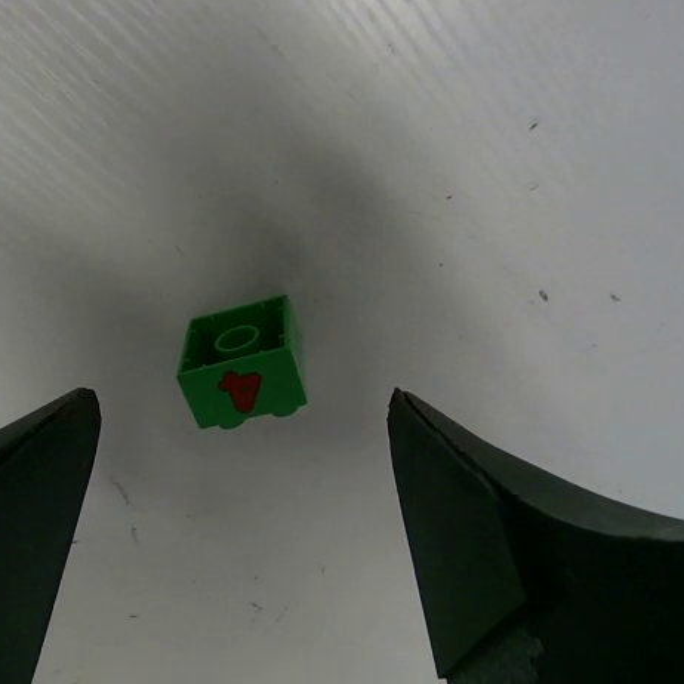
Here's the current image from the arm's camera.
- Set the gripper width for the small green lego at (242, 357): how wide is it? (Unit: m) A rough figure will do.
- The small green lego at (242, 357) is approximately 0.03 m in width.
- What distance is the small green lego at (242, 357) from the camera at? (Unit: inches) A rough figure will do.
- Seen from the camera, the small green lego at (242, 357) lies at a depth of 6 in.
